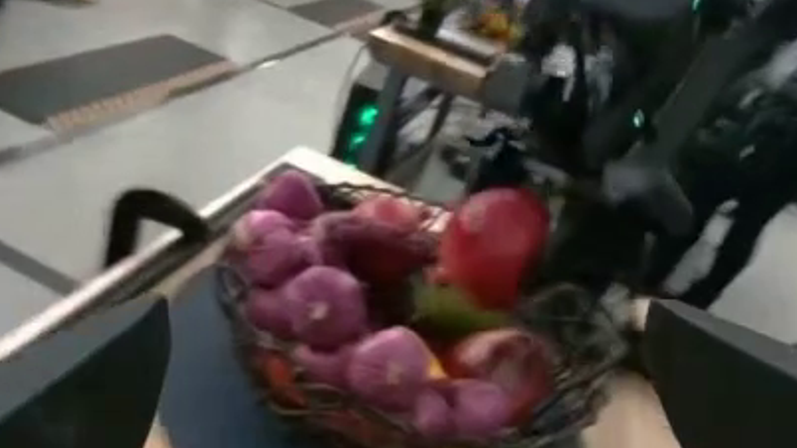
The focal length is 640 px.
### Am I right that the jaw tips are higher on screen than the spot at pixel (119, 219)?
No.

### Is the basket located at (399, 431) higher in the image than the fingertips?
No.

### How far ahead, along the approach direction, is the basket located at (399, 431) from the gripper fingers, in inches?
8.3 inches.

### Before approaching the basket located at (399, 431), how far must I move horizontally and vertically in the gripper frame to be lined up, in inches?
0.4 inches to the right; 7.4 inches down.

